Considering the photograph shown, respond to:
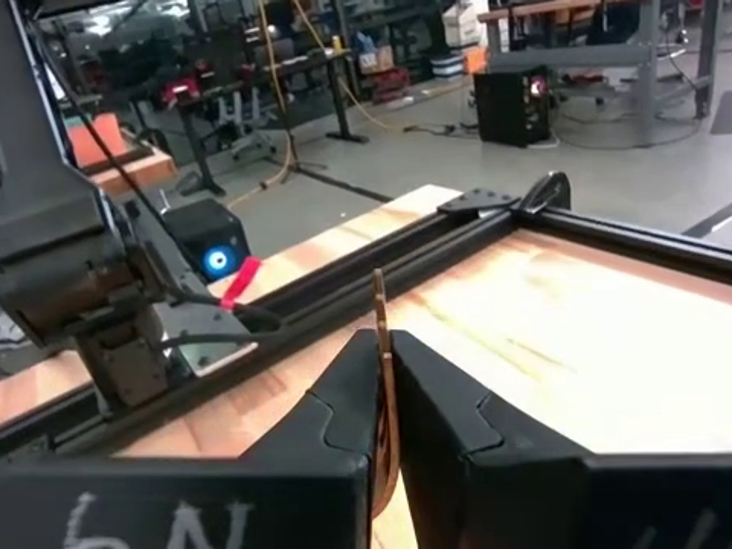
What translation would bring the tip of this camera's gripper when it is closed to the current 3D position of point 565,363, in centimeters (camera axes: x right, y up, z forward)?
(11.9, -3.9, 20.7)

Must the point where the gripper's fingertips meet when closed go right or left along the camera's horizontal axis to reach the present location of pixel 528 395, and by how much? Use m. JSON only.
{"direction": "right", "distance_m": 0.091}

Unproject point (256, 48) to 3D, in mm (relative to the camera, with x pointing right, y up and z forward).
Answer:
(-809, 1677, 3603)

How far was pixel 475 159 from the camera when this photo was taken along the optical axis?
3.262 meters

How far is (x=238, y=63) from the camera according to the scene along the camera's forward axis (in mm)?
3482

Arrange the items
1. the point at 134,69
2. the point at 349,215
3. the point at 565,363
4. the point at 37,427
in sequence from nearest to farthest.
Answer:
the point at 565,363, the point at 37,427, the point at 349,215, the point at 134,69

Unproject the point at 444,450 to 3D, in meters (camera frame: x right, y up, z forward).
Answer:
(0.010, -0.023, 0.066)

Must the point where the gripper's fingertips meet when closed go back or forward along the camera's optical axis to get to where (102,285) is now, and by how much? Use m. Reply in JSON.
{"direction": "forward", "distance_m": 0.172}

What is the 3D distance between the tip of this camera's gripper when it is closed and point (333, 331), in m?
0.295

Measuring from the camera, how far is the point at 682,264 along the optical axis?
0.372 meters

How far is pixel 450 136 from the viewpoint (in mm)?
3823

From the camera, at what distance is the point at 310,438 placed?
0.062m

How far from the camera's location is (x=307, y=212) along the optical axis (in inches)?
121.53

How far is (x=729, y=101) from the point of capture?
3.074 meters

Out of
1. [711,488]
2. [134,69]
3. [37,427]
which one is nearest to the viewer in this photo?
[711,488]

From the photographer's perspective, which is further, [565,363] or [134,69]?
[134,69]

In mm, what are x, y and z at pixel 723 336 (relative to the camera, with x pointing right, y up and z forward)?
(218, -38, 310)

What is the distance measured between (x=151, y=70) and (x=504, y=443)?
13.793 feet

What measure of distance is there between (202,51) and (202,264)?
2.276 metres

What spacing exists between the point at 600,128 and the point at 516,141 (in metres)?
0.514

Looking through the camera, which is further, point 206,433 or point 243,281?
point 243,281

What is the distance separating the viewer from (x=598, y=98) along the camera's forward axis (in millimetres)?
3360

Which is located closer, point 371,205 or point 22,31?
point 22,31

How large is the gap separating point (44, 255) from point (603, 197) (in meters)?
2.515

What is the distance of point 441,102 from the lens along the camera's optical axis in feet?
15.585

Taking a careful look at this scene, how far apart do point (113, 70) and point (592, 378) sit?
4.092 m

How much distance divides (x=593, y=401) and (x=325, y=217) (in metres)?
2.735
